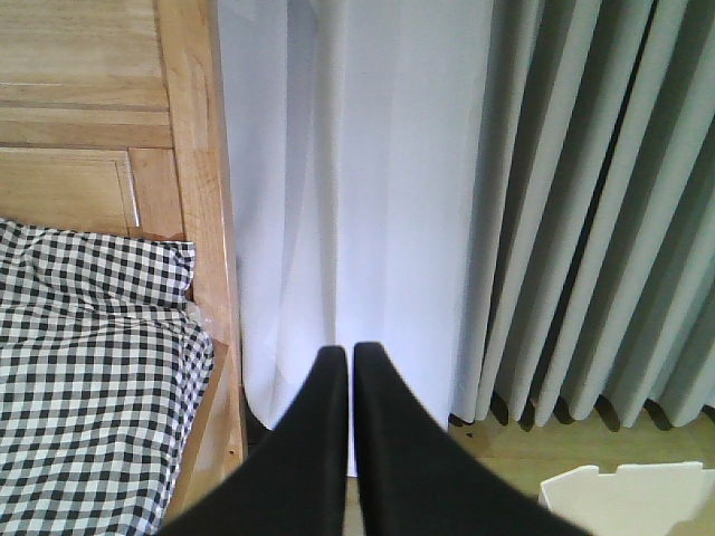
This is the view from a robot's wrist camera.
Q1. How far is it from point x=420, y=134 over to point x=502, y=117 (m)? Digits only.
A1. 0.174

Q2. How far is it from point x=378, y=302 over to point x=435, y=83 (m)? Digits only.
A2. 0.389

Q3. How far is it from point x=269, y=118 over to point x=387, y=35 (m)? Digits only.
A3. 0.228

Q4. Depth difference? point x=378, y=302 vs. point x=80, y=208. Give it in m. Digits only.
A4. 0.166

